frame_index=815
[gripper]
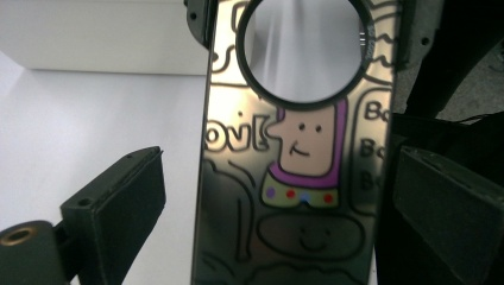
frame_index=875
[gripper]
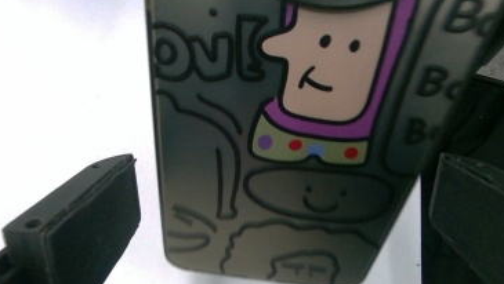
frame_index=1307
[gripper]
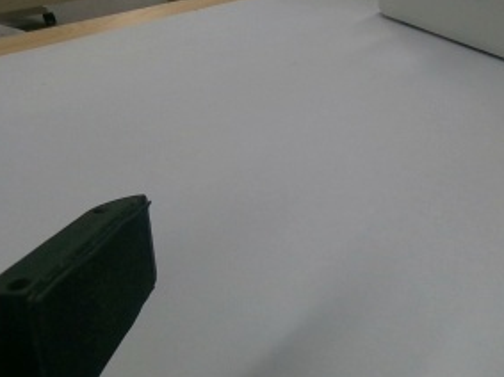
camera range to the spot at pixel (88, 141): 257 mm.
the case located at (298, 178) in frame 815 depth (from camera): 109 mm.
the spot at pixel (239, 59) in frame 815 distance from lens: 107 mm.
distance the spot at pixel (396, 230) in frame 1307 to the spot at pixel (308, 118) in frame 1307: 111 mm.
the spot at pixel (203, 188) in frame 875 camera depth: 97 mm.
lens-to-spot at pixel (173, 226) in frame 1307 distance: 202 mm.
